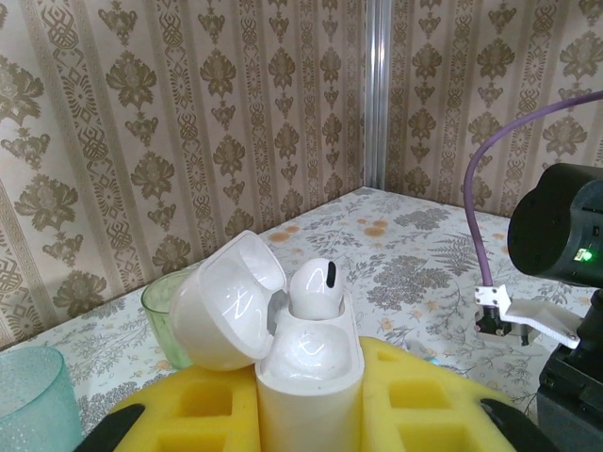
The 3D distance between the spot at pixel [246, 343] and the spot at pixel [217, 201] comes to 61 centimeters.
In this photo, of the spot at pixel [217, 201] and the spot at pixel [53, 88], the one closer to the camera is the spot at pixel [53, 88].
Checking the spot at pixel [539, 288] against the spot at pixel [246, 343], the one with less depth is the spot at pixel [246, 343].
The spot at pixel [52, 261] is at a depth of 48 centimeters.
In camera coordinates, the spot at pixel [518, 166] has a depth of 74 centimeters.
